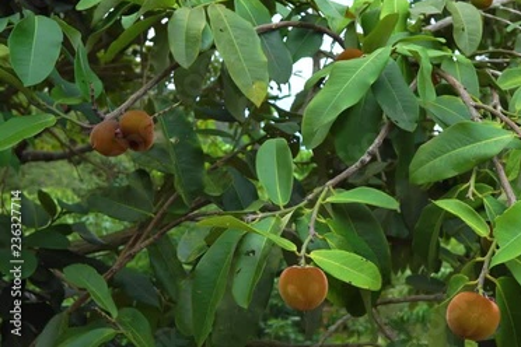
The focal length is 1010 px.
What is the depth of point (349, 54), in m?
1.278
